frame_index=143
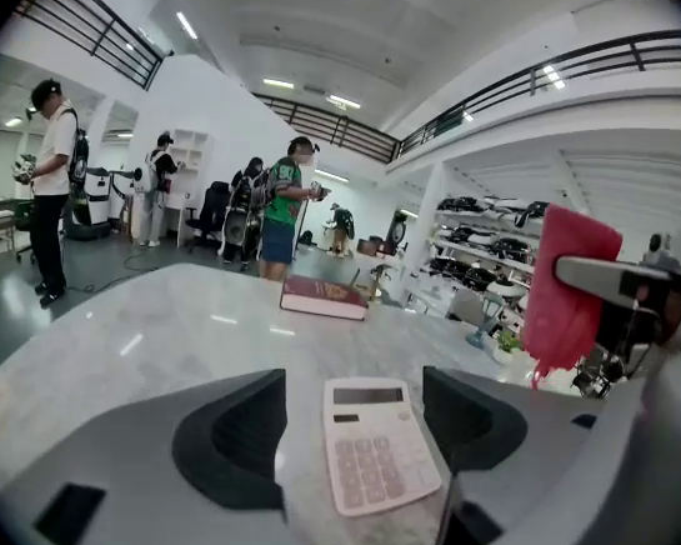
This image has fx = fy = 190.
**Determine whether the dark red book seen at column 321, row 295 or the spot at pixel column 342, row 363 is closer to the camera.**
The spot at pixel column 342, row 363.

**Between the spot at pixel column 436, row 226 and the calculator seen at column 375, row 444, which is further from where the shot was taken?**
The spot at pixel column 436, row 226.

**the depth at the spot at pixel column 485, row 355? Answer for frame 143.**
Around 45 centimeters.

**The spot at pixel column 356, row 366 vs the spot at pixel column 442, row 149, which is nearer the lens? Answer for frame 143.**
The spot at pixel column 356, row 366.

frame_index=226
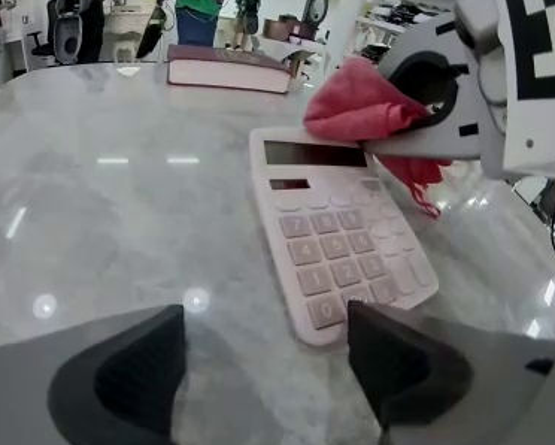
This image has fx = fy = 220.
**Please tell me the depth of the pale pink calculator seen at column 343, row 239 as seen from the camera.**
Around 14 centimeters.

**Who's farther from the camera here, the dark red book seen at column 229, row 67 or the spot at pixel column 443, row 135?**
The dark red book seen at column 229, row 67.

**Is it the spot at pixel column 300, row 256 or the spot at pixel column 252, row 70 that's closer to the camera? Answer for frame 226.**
The spot at pixel column 300, row 256.

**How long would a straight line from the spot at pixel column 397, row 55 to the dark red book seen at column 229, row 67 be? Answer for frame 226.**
Around 28 centimeters.

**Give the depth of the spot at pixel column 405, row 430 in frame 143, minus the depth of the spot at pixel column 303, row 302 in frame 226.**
6 centimeters.

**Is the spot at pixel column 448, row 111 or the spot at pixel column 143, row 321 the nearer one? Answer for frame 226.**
The spot at pixel column 143, row 321.

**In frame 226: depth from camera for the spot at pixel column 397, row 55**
Around 13 centimeters.

